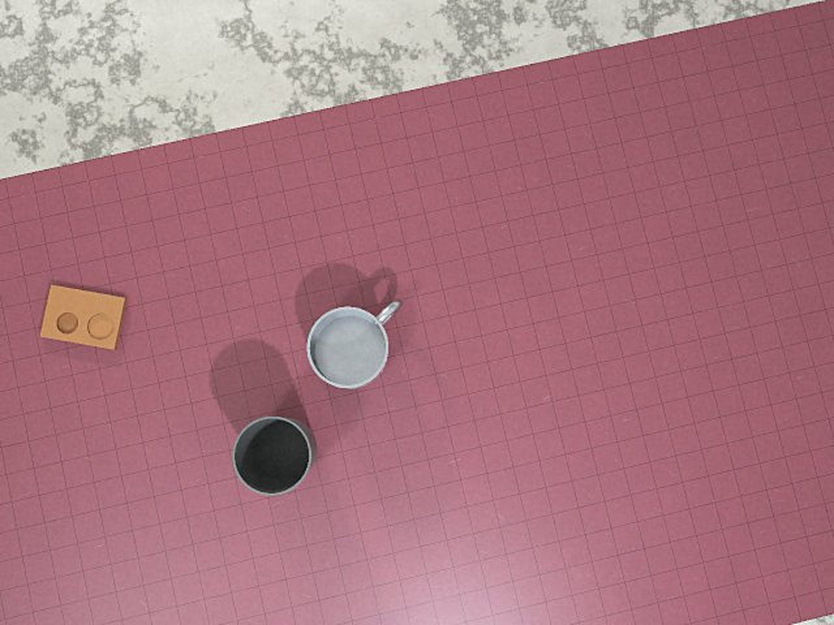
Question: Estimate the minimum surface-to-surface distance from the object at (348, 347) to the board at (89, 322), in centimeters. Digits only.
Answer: 21.7

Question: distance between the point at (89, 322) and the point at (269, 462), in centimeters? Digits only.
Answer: 25.7

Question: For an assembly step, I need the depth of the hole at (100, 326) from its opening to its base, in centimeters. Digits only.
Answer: 0.5

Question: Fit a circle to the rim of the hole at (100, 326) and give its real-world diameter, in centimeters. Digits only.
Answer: 3.0

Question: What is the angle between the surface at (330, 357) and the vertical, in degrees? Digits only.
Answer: 90

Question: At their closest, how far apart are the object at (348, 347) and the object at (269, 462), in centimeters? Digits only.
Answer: 5.2

